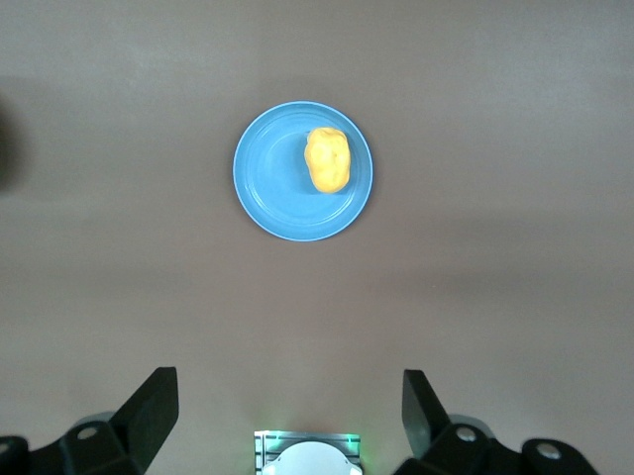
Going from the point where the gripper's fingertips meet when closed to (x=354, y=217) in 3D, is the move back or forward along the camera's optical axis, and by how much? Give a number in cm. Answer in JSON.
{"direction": "forward", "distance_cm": 39.7}

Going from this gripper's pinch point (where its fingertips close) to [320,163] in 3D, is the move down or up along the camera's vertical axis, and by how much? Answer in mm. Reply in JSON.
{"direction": "up", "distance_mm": 159}

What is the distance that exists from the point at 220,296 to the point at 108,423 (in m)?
0.522

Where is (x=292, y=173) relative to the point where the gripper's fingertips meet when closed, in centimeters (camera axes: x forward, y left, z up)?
(39.9, 2.8, 15.6)

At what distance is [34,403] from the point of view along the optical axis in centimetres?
69.0

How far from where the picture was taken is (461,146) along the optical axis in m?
0.550

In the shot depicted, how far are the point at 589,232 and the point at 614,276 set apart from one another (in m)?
0.090

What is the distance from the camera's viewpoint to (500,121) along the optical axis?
0.539 meters

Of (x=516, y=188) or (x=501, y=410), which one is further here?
(x=501, y=410)

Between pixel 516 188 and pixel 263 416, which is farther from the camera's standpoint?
pixel 263 416

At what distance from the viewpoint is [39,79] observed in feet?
1.762

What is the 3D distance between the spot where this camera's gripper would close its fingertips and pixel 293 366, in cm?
51.9

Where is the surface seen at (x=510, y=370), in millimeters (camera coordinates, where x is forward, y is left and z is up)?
(648, -326, -225)

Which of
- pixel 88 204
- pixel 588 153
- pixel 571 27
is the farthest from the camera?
pixel 88 204

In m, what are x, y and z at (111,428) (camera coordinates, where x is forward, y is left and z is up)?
(0.112, 0.061, -0.056)

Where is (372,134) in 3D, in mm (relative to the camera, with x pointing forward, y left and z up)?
(548, -76, 150)

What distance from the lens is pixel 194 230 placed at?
23.38 inches

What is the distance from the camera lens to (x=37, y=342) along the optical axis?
655 millimetres

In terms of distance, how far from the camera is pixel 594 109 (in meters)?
0.532

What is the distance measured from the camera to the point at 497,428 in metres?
0.681

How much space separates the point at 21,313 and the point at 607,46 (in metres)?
0.977

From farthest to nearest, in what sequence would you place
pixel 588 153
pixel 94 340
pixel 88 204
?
pixel 94 340, pixel 88 204, pixel 588 153

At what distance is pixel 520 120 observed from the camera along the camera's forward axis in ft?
1.765

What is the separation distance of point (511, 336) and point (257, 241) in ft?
1.461

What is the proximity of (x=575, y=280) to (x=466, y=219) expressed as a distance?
0.208m

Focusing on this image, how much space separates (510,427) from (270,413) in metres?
0.430

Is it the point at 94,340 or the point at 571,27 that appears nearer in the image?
the point at 571,27
